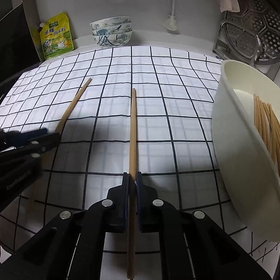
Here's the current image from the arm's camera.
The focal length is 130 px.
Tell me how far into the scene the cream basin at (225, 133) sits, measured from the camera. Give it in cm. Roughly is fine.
10 cm.
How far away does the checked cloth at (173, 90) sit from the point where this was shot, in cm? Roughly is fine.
21 cm, roughly.
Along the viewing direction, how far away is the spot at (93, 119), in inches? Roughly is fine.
7 in from the camera.
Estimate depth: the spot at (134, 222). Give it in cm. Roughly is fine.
Estimated at 10 cm.
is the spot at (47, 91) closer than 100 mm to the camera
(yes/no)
no
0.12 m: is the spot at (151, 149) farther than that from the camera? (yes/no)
yes
